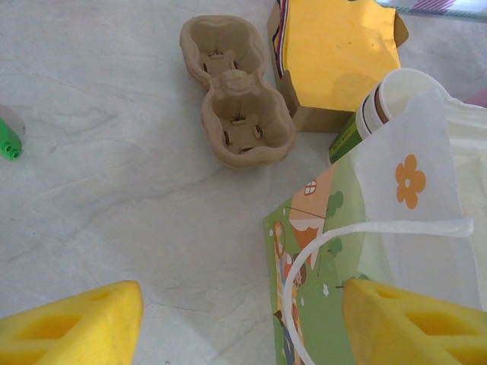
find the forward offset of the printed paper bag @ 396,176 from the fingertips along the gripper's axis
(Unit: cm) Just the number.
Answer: 7.1
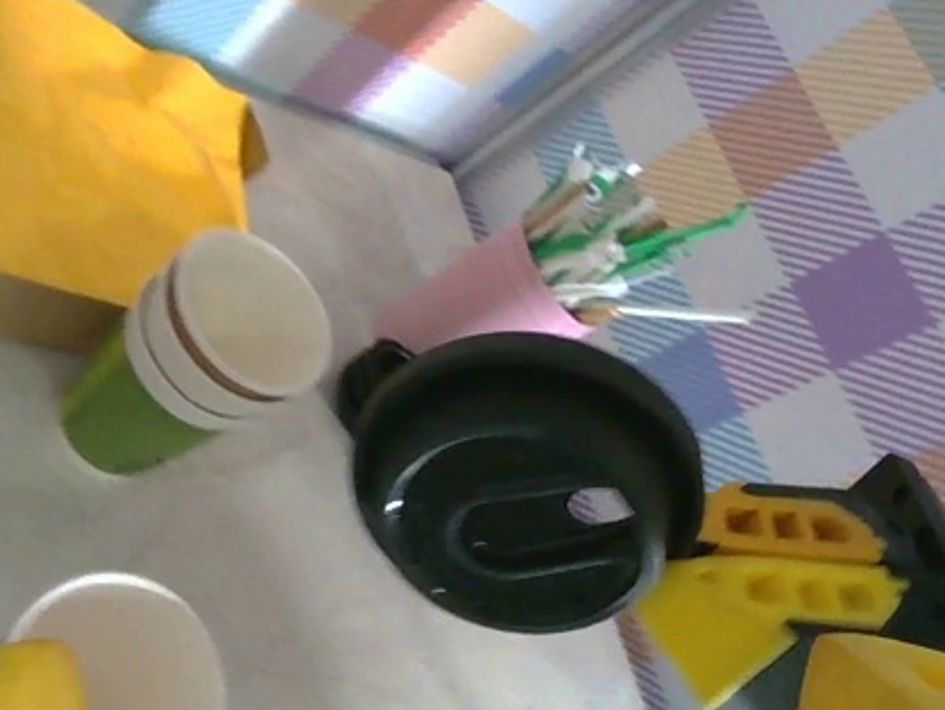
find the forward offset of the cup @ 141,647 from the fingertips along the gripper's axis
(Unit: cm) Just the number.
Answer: 19.6
